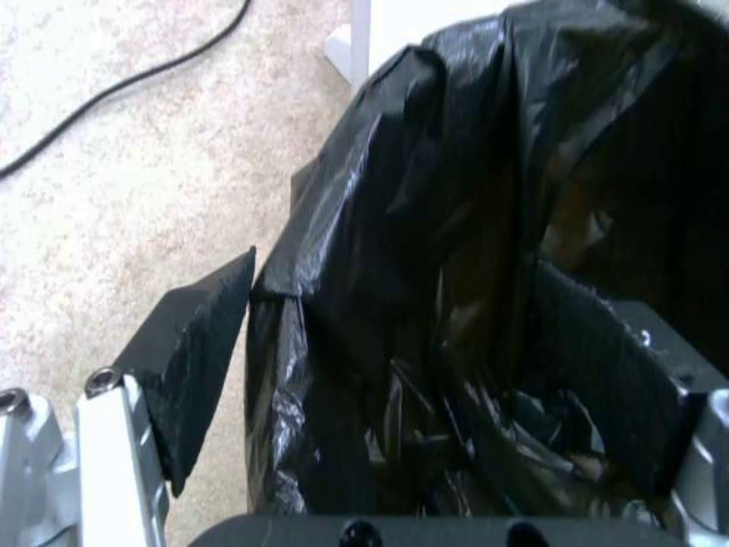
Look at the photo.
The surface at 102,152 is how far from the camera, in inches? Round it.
18
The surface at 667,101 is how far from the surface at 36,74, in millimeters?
711
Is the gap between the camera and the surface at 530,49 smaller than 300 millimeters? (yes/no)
Yes.
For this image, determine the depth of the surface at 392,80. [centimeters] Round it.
14
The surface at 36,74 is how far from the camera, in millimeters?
513
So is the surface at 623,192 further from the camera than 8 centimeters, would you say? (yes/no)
Yes.
